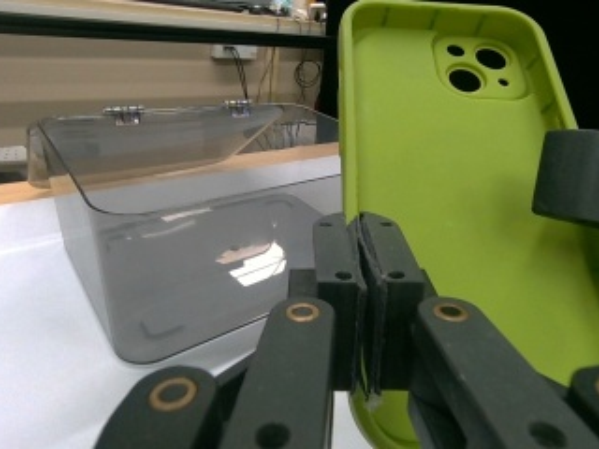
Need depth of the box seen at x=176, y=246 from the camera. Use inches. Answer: About 8.1 in.
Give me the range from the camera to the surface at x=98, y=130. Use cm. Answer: About 31.7 cm.
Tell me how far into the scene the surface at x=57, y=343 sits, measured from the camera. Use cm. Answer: About 23.8 cm.
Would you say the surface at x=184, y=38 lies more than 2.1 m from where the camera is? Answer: No.
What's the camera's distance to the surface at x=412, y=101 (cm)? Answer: About 14.2 cm.
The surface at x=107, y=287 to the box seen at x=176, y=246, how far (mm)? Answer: About 39 mm.
